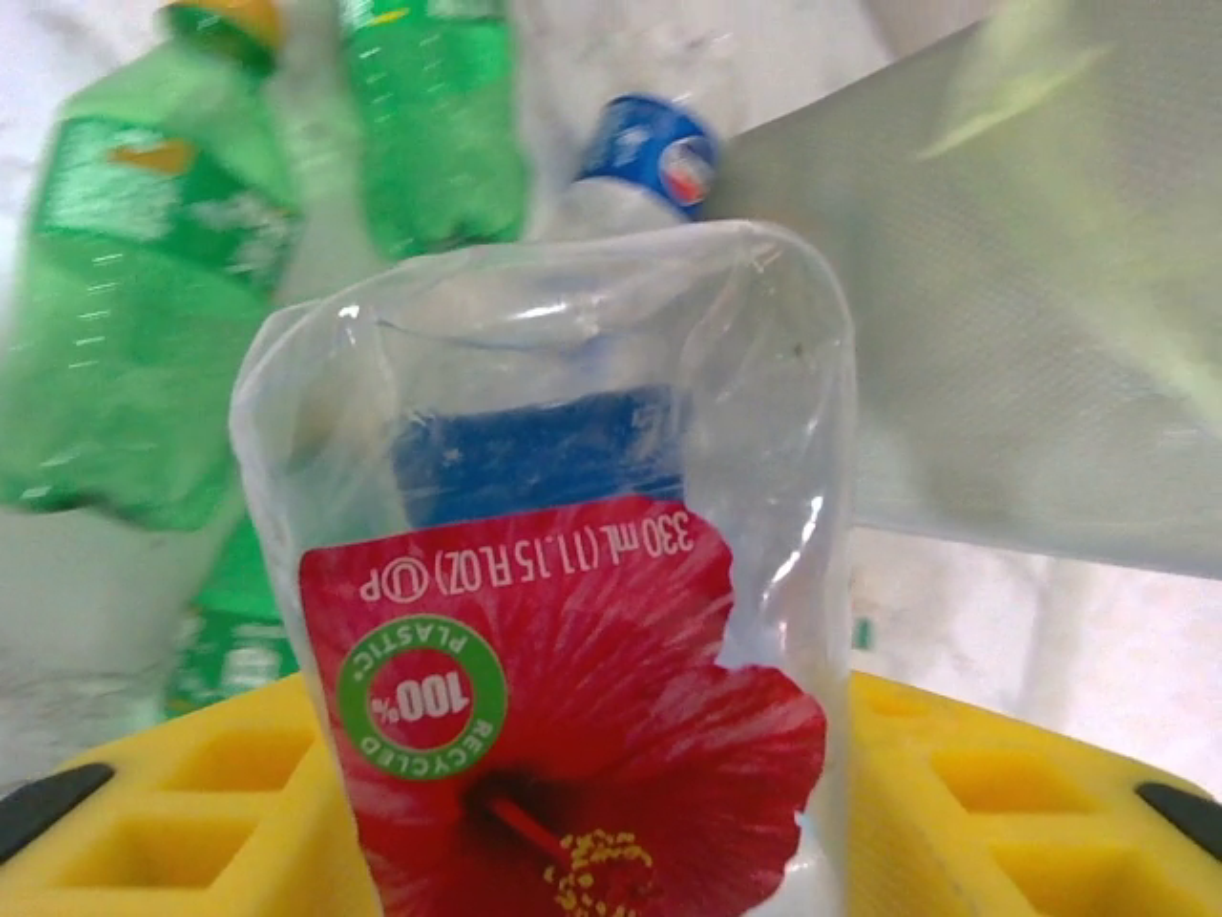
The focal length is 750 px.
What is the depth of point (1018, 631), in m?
0.715
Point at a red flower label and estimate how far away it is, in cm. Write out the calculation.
Pixel: (554, 753)
Opposite edges: (340, 762), (796, 688)
Apparent size = √((796 - 340)² + (762 - 688)²) = 462 px
Actual size ≈ 3.9 cm
Distance = focal length × actual size / apparent size = 750 × 3.9 / 462 = 6.3 cm
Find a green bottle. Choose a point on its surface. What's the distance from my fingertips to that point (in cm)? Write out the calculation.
Where the fingertips would meet: pixel (616, 688), depth ≈ 9.5 cm
Green bottle: pixel (430, 62), depth ≈ 23.9 cm
Forward = object depth - fingertip depth = 23.9 - 9.5 = 14.4 cm
Right of the fingertips ≈ -5.8 cm
Down from the fingertips ≈ -15.6 cm
Distance = √(forward² + right² + down²) = √(14.4² + (-5.8)² + (-15.6)²) = 22.0 cm
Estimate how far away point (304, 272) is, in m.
0.266
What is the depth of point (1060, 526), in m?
0.267
